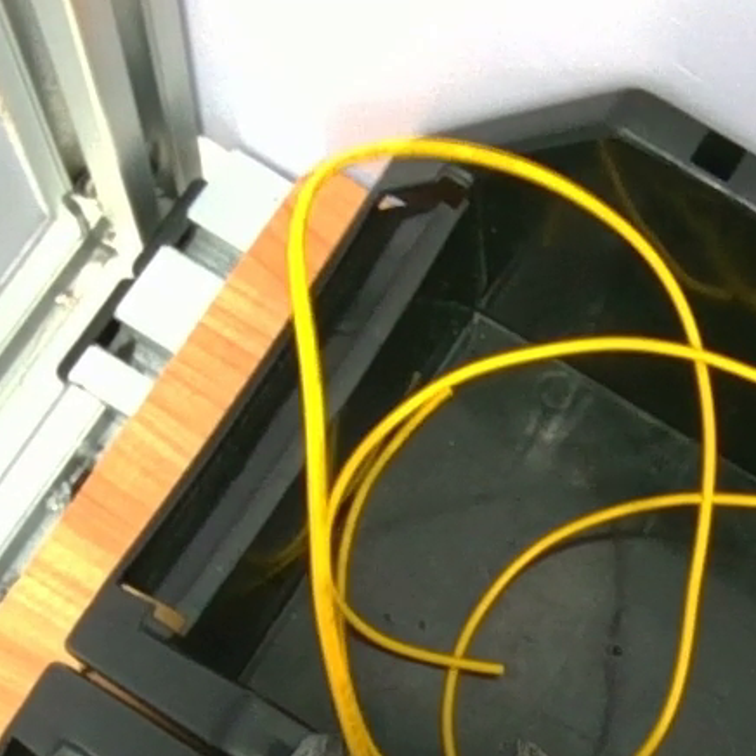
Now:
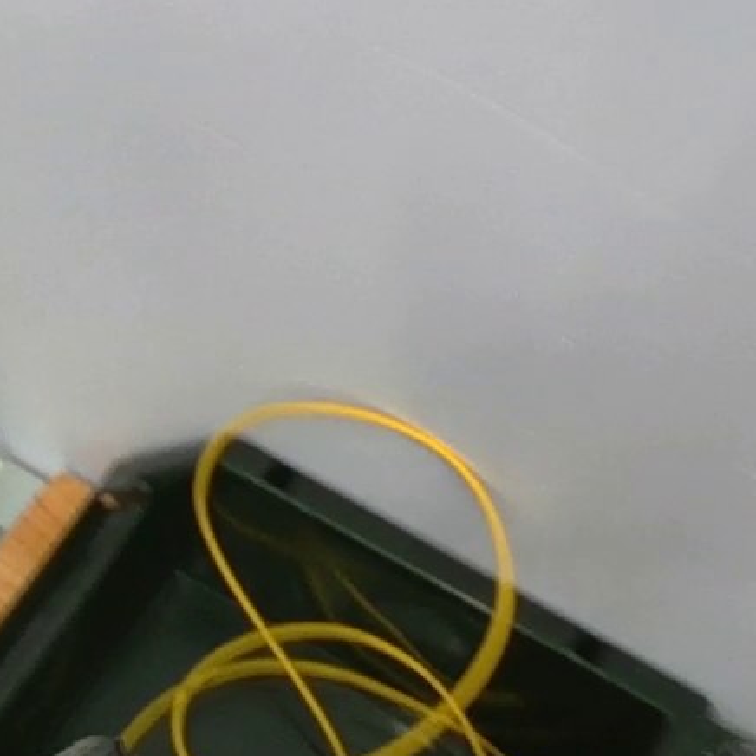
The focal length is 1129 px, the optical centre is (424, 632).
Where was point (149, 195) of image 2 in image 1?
out of view
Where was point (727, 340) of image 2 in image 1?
out of view
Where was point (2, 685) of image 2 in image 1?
[268, 484]
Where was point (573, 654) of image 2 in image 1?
out of view
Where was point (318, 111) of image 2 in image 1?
out of view
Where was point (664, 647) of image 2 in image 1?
out of view
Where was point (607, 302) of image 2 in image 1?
out of view
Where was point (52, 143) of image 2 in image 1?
out of view
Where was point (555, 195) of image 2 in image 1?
out of view
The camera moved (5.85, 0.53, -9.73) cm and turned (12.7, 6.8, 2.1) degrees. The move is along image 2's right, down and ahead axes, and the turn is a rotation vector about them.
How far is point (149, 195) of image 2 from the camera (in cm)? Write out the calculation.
In image 1: out of view, so can't triangulate
Depth ≈ 22.9 cm
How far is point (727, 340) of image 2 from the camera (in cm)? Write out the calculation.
In image 1: out of view, so can't triangulate
Depth ≈ 18.8 cm
